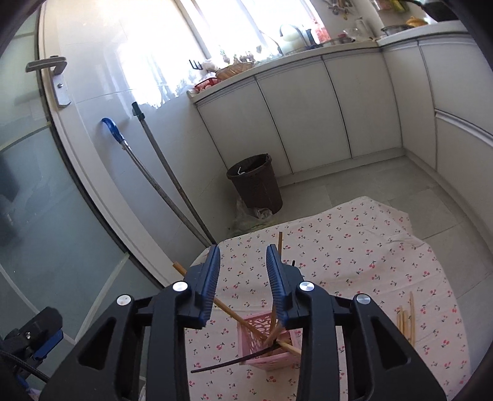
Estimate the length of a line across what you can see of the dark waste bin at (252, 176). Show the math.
Real span ≈ 21.5 cm
Opposite edges: (237, 191), (276, 181)
Span in pixels = √((276 − 237)² + (191 − 181)²) = 40 px
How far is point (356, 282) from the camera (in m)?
0.29
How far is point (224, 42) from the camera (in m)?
1.27
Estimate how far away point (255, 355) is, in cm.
19.1
